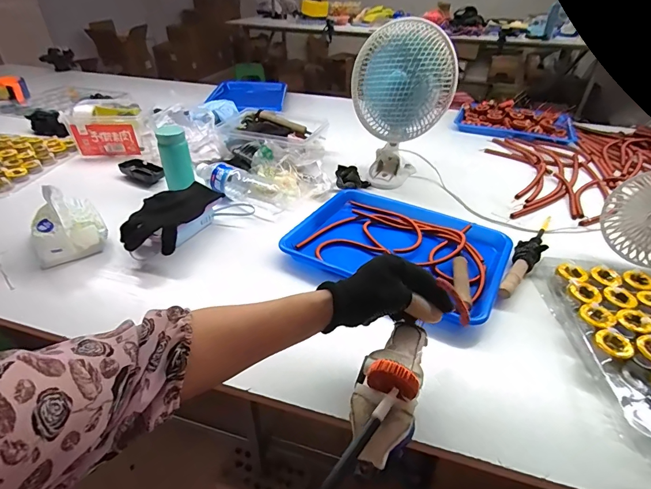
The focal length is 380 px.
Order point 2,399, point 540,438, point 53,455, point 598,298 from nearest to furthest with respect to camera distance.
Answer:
1. point 2,399
2. point 53,455
3. point 540,438
4. point 598,298

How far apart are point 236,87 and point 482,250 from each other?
3.825 ft

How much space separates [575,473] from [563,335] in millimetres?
174

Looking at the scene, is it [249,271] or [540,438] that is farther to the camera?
[249,271]

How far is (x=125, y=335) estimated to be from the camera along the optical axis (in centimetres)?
30.6

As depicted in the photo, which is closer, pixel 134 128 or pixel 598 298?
pixel 598 298

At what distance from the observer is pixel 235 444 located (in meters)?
1.025

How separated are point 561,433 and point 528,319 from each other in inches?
5.86

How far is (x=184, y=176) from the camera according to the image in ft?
2.501

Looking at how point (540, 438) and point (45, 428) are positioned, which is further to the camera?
point (540, 438)

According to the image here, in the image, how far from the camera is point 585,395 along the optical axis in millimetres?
445

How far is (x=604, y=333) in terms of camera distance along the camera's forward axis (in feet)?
1.520

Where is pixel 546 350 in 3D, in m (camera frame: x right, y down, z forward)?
(0.288, 0.138, 0.493)

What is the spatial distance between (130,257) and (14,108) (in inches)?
38.06

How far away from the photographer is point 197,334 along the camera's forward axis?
33.0cm

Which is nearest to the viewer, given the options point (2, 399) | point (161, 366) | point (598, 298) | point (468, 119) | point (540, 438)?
point (2, 399)

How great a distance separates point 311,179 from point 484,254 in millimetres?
384

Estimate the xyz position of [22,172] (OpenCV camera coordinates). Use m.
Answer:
(-0.668, -0.159, 0.835)

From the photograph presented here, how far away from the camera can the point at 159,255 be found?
626 millimetres

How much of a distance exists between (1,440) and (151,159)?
2.537 ft

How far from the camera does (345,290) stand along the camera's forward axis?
0.387 metres

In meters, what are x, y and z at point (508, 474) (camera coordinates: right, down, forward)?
(0.179, 0.224, 0.370)

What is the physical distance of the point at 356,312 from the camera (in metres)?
0.388
